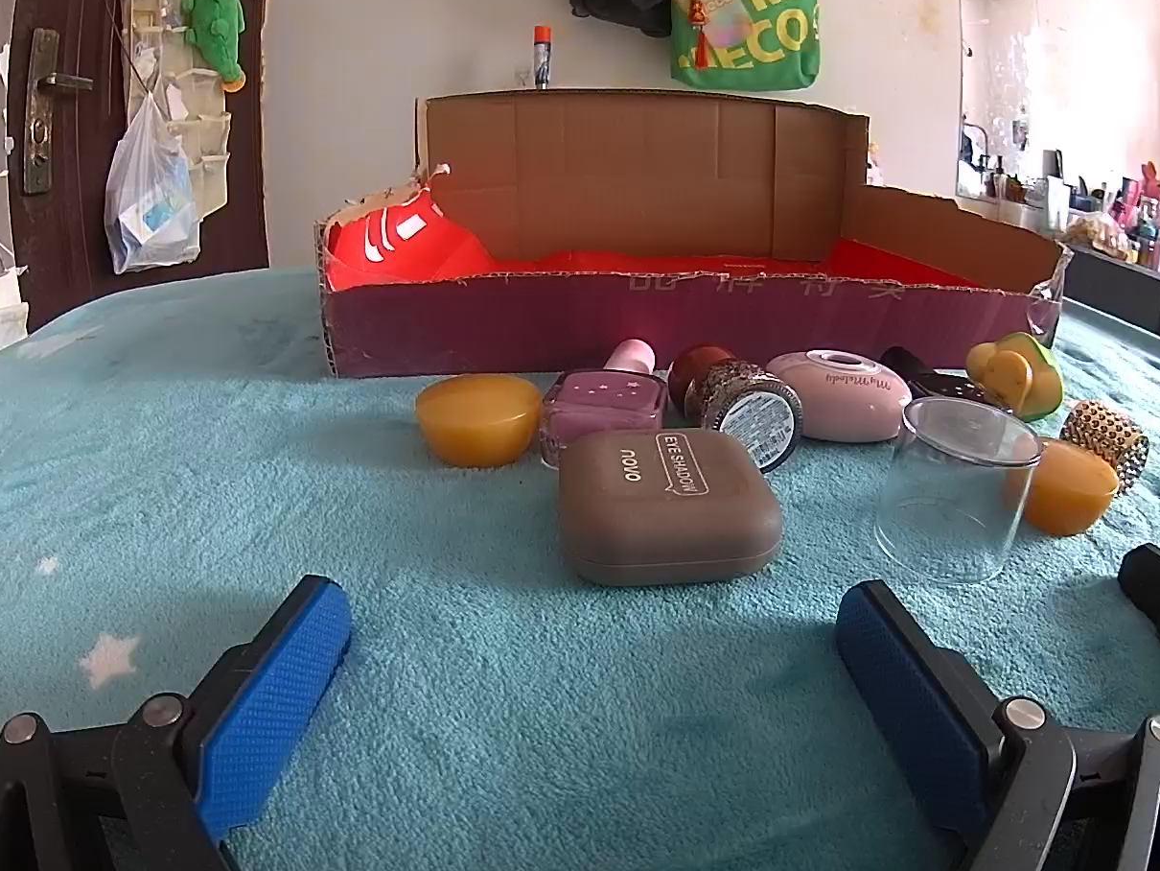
[request] How wide must the gripper open to fit around the brown eyeshadow case? [cm]
[reply] about 4.7 centimetres
[request] How far does the pink nail polish bottle lie from the point of view of this shot? [cm]
[reply] about 17.1 centimetres
[request] Seen from the camera, which is farther off, the brown eyeshadow case or the pink compact at (853,399)?
[reply] the pink compact
[request] How far from the camera would you say the cardboard box at (667,218) is? [cm]
[reply] about 45.9 centimetres
